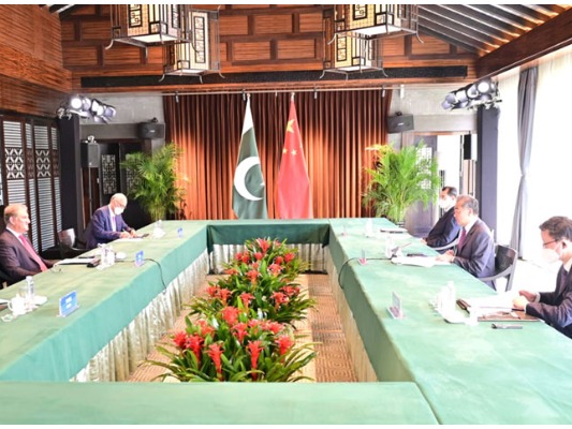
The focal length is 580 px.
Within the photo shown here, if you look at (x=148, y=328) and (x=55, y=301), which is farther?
(x=148, y=328)

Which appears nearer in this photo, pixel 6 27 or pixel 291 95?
pixel 6 27

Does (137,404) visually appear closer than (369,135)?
Yes

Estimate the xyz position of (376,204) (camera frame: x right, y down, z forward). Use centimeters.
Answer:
(141, -16, 919)

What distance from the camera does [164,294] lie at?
4490mm

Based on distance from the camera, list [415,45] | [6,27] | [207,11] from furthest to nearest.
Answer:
[415,45] > [6,27] > [207,11]

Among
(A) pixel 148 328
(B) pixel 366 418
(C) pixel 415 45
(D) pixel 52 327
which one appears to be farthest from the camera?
(C) pixel 415 45

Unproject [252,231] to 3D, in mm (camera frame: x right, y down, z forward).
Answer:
(-384, 191, 6626)

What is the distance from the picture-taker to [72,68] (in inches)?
348

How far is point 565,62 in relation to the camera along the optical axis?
6699 millimetres

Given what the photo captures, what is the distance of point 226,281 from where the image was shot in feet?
13.0

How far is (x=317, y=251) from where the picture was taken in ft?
22.0

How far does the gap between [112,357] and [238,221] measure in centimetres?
385

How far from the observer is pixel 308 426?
1.55 metres

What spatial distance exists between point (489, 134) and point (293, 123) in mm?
2938

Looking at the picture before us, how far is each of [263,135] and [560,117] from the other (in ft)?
14.9

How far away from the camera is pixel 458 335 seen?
2388mm

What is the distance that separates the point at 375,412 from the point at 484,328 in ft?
3.25

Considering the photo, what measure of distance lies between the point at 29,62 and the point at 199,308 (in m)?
5.61

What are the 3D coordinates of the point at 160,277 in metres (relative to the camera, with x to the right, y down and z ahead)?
(-0.93, 0.46, 4.23)

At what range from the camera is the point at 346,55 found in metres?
5.46

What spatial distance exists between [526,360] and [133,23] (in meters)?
3.32

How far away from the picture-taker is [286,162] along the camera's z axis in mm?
8434
